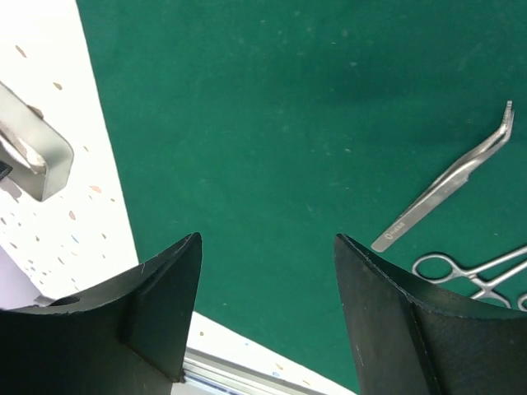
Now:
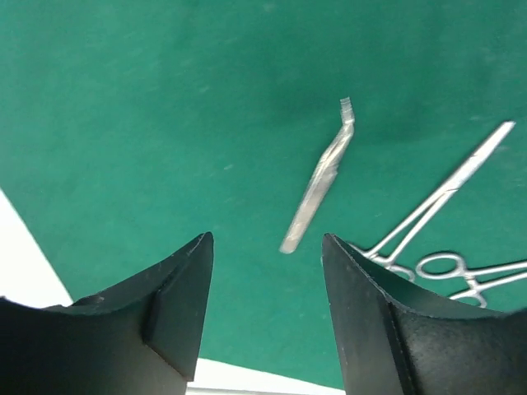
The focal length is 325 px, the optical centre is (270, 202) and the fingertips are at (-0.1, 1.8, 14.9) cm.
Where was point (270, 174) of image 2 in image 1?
[392, 165]
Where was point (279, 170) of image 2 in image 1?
[403, 164]
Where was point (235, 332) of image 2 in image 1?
[288, 319]
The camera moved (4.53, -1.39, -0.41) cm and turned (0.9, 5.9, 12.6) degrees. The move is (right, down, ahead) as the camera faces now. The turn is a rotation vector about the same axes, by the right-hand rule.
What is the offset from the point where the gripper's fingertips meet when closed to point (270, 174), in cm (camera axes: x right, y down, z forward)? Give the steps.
Match in image 1: (392, 165)
Lens distortion: small
Corrected for the turn = (392, 165) rotated by (-0.9, -5.9, -12.6) degrees = (345, 150)
Shift in x = 345 - 270 = 75 px
Pixels from centre = 345 - 270 = 75 px
Depth = (focal length * move right - pixels from centre * move ahead) / shift = (325 * 4.53 - 75 * (-0.41)) / 75 = (1472.25 - (-30.75)) / 75 = 1503 / 75 = 20.0 cm
Right of the camera = (x - centre x) * depth / focal length = (270 - 270) * 20.0 / 325 = 0.0 cm
Down from the camera = (y - centre y) * depth / focal length = (174 - 202) * 20.0 / 325 = -1.7 cm
From the fingertips = (right, down, depth) - fingertips = (0.0, -1.7, 20.0) - (-0.1, 1.8, 14.9) = (0.1, -3.5, 5.1) cm
Between the fingers? no
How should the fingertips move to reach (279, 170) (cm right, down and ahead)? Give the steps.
Match in image 1: (403, 164)
Lens distortion: small
Corrected for the turn = (403, 164) rotated by (-0.9, -5.9, -12.6) degrees = (355, 147)
Shift in x = 355 - 279 = 76 px
Pixels from centre = 355 - 270 = 85 px
Depth = (focal length * move right - pixels from centre * move ahead) / shift = (325 * 4.53 - 85 * (-0.41)) / 76 = (1472.25 - (-34.85)) / 76 = 1507.1 / 76 = 19.8 cm
Right of the camera = (x - centre x) * depth / focal length = (279 - 270) * 19.8 / 325 = 0.5 cm
Down from the camera = (y - centre y) * depth / focal length = (170 - 202) * 19.8 / 325 = -1.9 cm
From the fingertips = (right, down, depth) - fingertips = (0.5, -1.9, 19.8) - (-0.1, 1.8, 14.9) = (0.6, -3.7, 4.9) cm
Between the fingers? no
